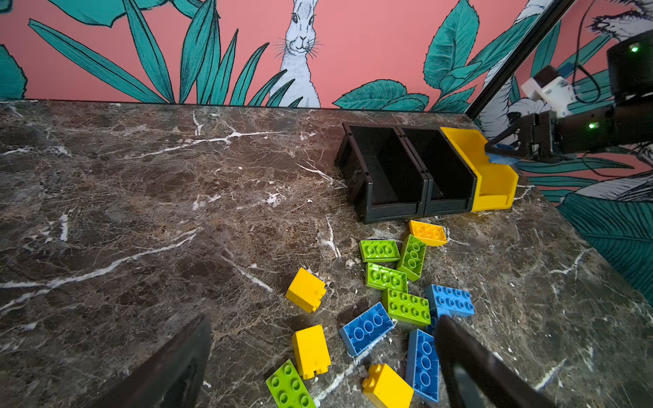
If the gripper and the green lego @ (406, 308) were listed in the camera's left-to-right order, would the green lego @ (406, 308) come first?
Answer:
No
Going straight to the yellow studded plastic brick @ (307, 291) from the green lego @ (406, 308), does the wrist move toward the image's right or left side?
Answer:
Left
